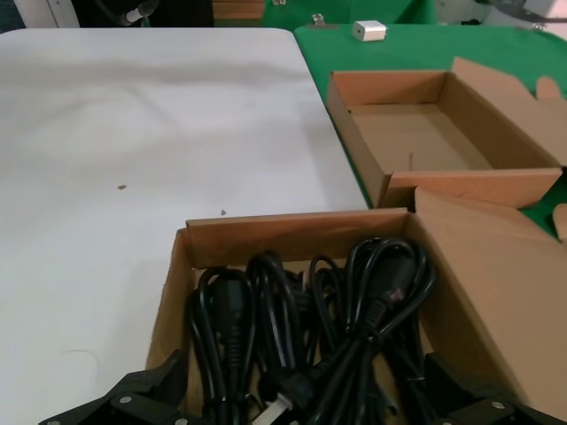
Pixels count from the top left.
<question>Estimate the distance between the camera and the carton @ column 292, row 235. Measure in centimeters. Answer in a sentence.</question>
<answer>The z-distance from the camera to the carton @ column 292, row 235 is 27.8 centimeters.</answer>
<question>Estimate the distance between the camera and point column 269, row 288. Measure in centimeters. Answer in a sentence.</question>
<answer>The z-distance from the camera to point column 269, row 288 is 23.6 centimeters.</answer>
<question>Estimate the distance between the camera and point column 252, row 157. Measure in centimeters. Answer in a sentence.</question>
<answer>The z-distance from the camera to point column 252, row 157 is 41.7 centimeters.</answer>
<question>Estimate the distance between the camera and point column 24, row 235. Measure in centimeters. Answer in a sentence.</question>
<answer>The z-distance from the camera to point column 24, row 235 is 31.6 centimeters.</answer>
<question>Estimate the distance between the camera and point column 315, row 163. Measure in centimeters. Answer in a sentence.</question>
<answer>The z-distance from the camera to point column 315, row 163 is 41.3 centimeters.</answer>
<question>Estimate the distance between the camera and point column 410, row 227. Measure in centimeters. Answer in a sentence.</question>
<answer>The z-distance from the camera to point column 410, row 227 is 27.9 centimeters.</answer>
